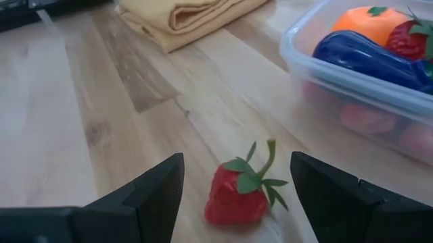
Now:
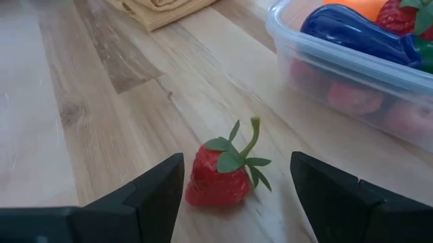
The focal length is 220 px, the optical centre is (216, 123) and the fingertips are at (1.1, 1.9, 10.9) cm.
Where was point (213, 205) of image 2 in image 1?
[231, 223]
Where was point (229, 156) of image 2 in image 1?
[247, 177]
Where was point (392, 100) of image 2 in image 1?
[407, 122]
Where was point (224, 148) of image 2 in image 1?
[243, 169]
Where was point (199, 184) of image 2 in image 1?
[218, 203]
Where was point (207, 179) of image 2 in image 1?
[226, 199]
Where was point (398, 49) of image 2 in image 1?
[409, 73]
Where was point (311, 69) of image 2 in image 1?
[323, 91]
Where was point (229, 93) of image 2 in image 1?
[243, 112]
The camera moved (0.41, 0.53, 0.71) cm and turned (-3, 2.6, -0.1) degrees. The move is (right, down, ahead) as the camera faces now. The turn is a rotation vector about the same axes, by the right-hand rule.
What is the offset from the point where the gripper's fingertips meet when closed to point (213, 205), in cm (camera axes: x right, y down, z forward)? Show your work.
In image 1: (231, 223)
Lens distortion: small
Without the rotation = (231, 223) rotated by (3, -2.6, 0.1) degrees = (221, 209)
Parallax in x = 221 − 213 = 8 px, too small to triangulate
Depth by eye ≈ 11.1 cm
Right of the camera = (x − centre x) × depth / focal length = (213 − 216) × 11.1 / 220 = -0.2 cm
Down from the camera = (y − centre y) × depth / focal length = (205 − 123) × 11.1 / 220 = 4.1 cm
Offset = (right, down, depth) − fingertips = (-0.2, 4.1, 11.1) − (1.1, 1.9, 10.9) = (-1.3, 2.2, 0.2) cm
Between the fingers? no
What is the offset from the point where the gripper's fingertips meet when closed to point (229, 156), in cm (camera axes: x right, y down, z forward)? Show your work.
In image 1: (247, 177)
Lens distortion: small
Without the rotation = (247, 177) rotated by (3, -2.6, 0.1) degrees = (236, 165)
Parallax in y = 165 − 156 = 9 px, too small to triangulate
Depth by eye ≈ 10.2 cm
Right of the camera = (x − centre x) × depth / focal length = (229 − 216) × 10.2 / 220 = 0.6 cm
Down from the camera = (y − centre y) × depth / focal length = (156 − 123) × 10.2 / 220 = 1.5 cm
Offset = (right, down, depth) − fingertips = (0.6, 1.5, 10.2) − (1.1, 1.9, 10.9) = (-0.5, -0.4, -0.7) cm
Between the fingers? yes
